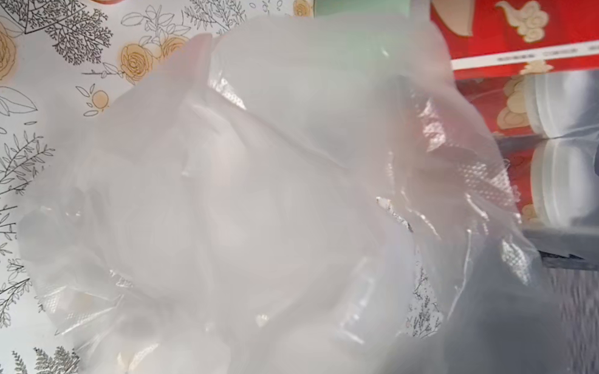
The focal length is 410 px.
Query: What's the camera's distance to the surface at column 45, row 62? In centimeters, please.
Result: Estimated at 25.0 centimeters.
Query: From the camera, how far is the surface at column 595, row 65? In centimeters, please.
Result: About 26.6 centimeters from the camera.
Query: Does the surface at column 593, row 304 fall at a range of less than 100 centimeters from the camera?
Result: yes
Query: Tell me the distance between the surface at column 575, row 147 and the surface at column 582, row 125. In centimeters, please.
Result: Approximately 2.1 centimeters.
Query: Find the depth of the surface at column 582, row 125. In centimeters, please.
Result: It's 48.4 centimeters away.
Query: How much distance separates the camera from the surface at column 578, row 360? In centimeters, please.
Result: Around 70.5 centimeters.
